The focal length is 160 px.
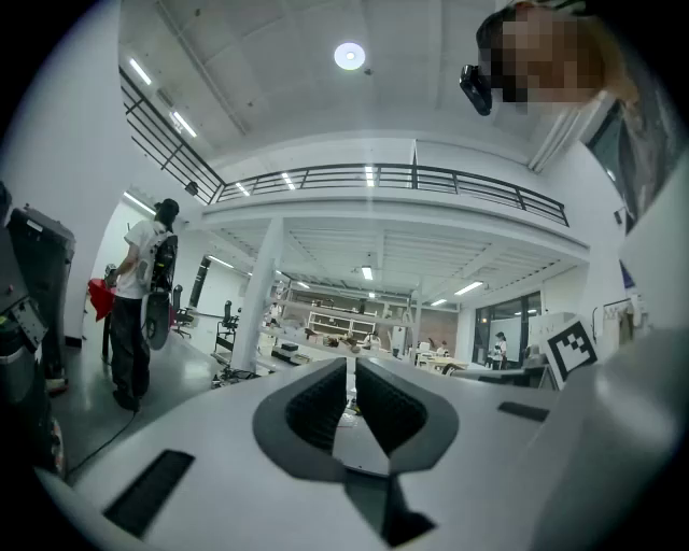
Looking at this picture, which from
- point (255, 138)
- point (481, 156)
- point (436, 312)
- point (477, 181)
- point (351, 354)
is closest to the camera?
point (351, 354)

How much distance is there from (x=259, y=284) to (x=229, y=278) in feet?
21.453

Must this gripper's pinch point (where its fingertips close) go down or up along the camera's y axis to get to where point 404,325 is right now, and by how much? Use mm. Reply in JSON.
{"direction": "down", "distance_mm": 463}

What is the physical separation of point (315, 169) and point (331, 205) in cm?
121.8

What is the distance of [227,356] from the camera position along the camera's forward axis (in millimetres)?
2482

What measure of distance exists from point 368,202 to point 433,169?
1.377 meters

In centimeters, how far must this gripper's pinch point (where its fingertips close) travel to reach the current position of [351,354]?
172.0

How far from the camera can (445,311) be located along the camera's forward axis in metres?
5.912

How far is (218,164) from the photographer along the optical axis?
13.048 feet

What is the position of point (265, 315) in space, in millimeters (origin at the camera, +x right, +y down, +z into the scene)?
(-1157, 536, 2092)

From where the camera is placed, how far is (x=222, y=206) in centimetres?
267.2

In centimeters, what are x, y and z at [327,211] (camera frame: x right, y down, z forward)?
(-28.4, -91.1, 213.5)

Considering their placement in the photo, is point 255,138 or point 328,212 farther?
point 255,138

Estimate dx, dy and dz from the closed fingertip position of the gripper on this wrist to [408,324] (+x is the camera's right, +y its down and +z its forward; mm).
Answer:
(634, 450, 1536)

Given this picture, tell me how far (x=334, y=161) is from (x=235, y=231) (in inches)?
134.64

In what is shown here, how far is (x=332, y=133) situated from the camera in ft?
9.573

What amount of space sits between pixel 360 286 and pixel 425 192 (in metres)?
1.556

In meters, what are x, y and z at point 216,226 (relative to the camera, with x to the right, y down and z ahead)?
(-2.822, -1.098, 2.851)

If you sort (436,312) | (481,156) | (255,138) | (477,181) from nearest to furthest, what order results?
(477,181), (481,156), (255,138), (436,312)

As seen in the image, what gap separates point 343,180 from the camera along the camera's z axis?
2523 mm

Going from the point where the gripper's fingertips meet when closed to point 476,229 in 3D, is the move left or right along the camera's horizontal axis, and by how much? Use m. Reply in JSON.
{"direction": "right", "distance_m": 1.577}

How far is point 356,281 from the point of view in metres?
1.948

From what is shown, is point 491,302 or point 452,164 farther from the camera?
point 491,302

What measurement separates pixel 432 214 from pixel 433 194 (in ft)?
0.901

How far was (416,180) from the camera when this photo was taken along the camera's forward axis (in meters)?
2.261

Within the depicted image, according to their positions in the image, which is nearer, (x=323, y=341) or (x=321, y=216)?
(x=323, y=341)

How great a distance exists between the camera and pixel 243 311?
193.2 cm
